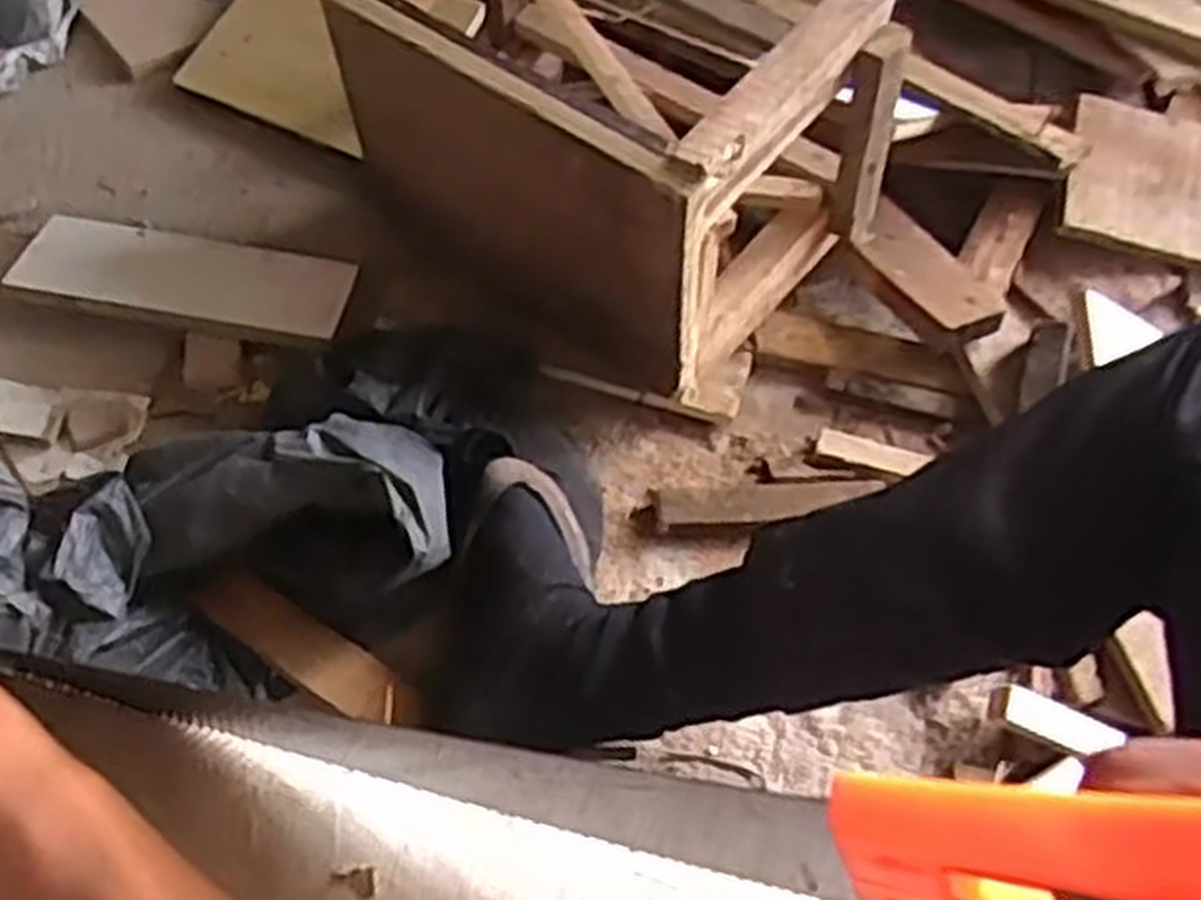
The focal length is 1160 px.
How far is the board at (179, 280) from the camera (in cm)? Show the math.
Endpoints: (17, 255), (345, 311)
Real span ≈ 26.4 cm
Apparent span = √((345 - 17)² + (311 - 255)²) = 333 px
Distance from the camera = focal length · real span / apparent span = 1160 · 26.4 / 333 = 92.0 cm
